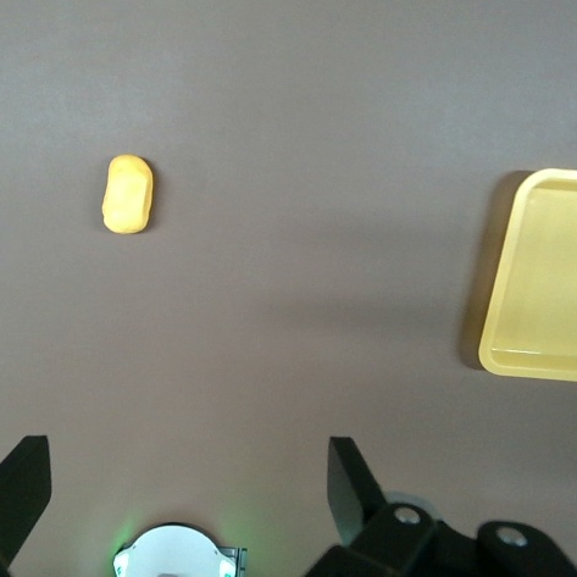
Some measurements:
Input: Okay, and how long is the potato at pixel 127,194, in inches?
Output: ~3.6 in
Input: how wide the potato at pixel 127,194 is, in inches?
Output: ~2.2 in
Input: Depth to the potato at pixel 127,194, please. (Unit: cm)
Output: ~54.3 cm
